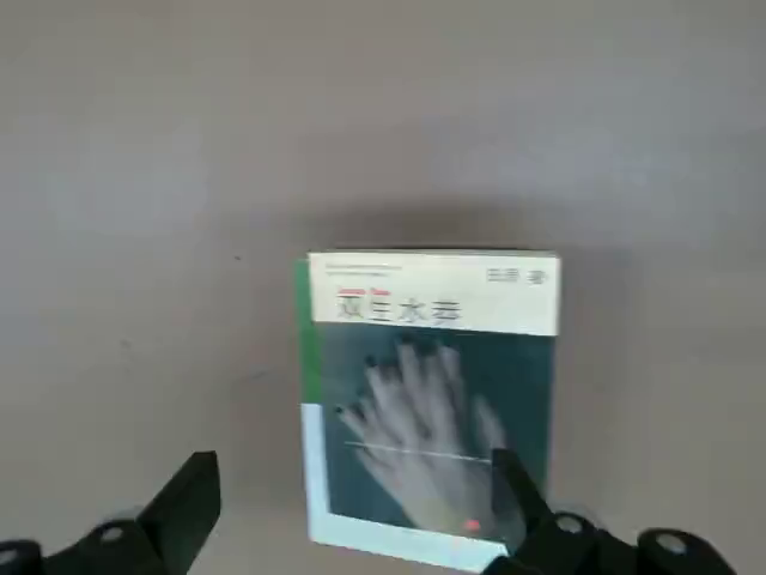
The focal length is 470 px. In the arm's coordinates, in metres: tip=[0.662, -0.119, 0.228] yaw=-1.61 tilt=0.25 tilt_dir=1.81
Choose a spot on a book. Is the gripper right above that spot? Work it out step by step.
Book: at (426, 344)
Spot straight below the gripper: (430, 327)
Error right in the image ~ -0.002 m
Error up in the image ~ -0.013 m
Image right, in the arm's axes = (cos(yaw), sin(yaw)) = (cos(-1.61), sin(-1.61)) = (-0.039, -0.999)
Image up, in the arm's axes = (-sin(yaw), cos(yaw)) = (0.999, -0.039)
Move = error right * image right + error up * image up = -0.002 * (-0.039, -0.999) + (-0.013) * (0.999, -0.039) = (-0.013, 0.003) m
Goal = tip + move = (0.662, -0.119) + (-0.013, 0.003) = (0.649, -0.116) m
Distance to move = sqrt((-0.013)**2 + 0.003**2) = 0.013 m
Lined up (within 0.02 m)? 0.013 < 0.02, so yes
